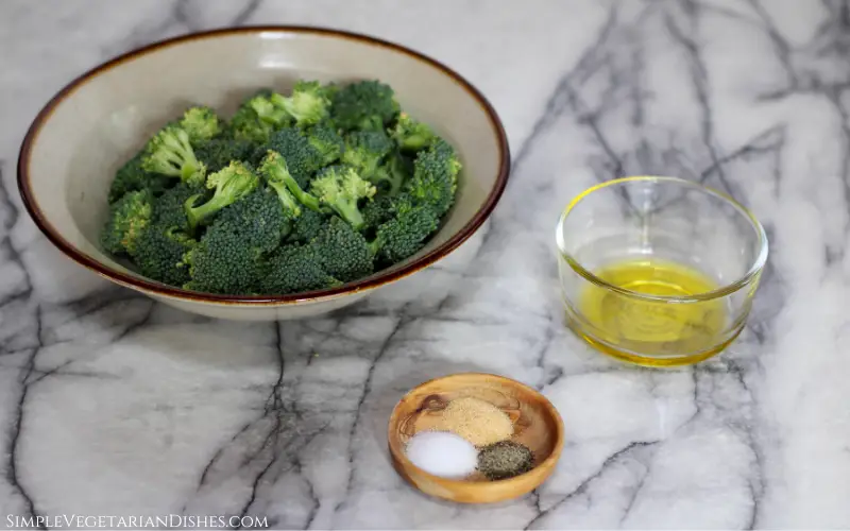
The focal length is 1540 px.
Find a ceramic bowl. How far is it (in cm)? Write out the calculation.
Location: (222, 82)
Endpoints: (22, 154), (503, 129)
Size in pixels = sqrt((503 - 22)**2 + (154 - 129)**2) = 482 px
Real size ~ 23.0 cm
Depth = focal length * real size / size in pixels = 1540 * 23.0 / 482 = 73.5 cm
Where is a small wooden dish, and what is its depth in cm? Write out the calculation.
Location: (506, 398)
Endpoints: (389, 432), (563, 437)
Size in pixels = sqrt((563 - 389)**2 + (437 - 432)**2) = 174 px
Real size ~ 7.2 cm
Depth = focal length * real size / size in pixels = 1540 * 7.2 / 174 = 63.7 cm
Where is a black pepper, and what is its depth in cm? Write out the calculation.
Location: (505, 460)
Endpoints: (478, 462), (533, 457)
Size in pixels = sqrt((533 - 478)**2 + (462 - 457)**2) = 55 px
Real size ~ 2.2 cm
Depth = focal length * real size / size in pixels = 1540 * 2.2 / 55 = 61.6 cm
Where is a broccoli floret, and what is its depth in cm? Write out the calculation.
Location: (295, 271)
Endpoints: (266, 272), (341, 283)
Size in pixels = sqrt((341 - 266)**2 + (283 - 272)**2) = 76 px
Real size ~ 3.3 cm
Depth = focal length * real size / size in pixels = 1540 * 3.3 / 76 = 66.9 cm
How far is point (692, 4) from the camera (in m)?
0.921
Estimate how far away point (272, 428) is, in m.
0.651
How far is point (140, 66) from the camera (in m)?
0.750
